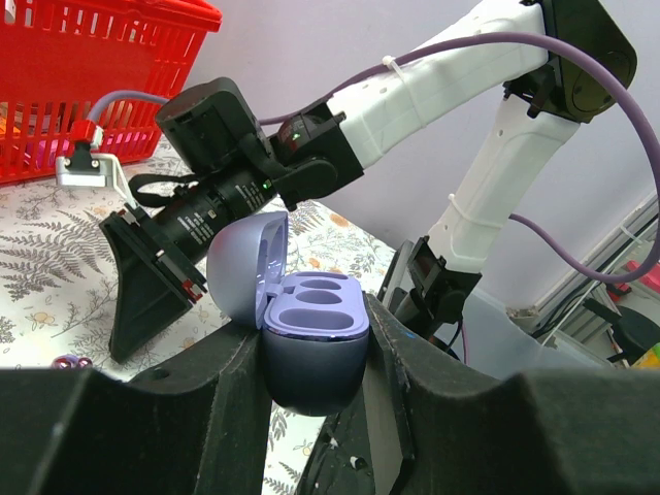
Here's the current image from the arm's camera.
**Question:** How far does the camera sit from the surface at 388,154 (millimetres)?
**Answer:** 766 mm.

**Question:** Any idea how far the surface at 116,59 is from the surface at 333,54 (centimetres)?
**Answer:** 39.3 cm.

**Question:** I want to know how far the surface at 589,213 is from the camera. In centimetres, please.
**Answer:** 69.9 cm.

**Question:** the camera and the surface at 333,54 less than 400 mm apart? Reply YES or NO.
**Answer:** NO.

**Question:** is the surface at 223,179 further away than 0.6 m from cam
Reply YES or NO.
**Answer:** NO.

